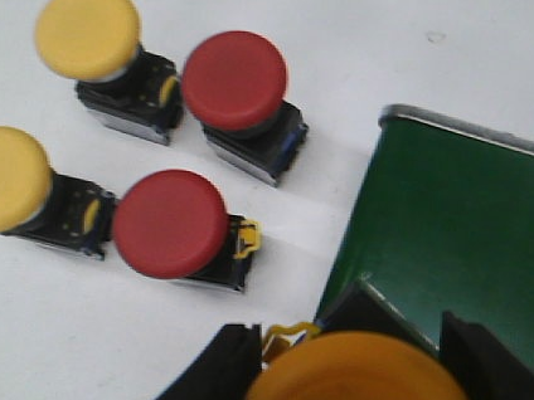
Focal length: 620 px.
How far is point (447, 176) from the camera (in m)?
0.216
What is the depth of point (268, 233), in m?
0.282
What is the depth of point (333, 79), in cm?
30.0
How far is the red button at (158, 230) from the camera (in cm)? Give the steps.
True span ~ 3.7 cm
Edge pixels: (120, 250), (222, 198)
Apparent span = sqrt((222 - 120)**2 + (250 - 198)**2) = 114 px
Distance = focal length * true span / apparent span = 620 * 3.7 / 114 = 20.1 cm
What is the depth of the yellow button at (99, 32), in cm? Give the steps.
True span ~ 3.7 cm
Edge pixels: (35, 32), (139, 32)
Apparent span = 139 - 35 = 104 px
Distance = focal length * true span / apparent span = 620 * 3.7 / 104 = 22.1 cm
